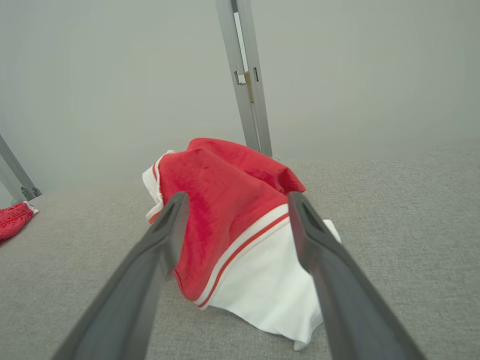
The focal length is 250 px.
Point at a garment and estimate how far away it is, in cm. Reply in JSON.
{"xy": [230, 214], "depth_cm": 19.9}
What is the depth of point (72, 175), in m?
0.96
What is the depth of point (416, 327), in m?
0.17
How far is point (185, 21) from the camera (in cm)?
61.8
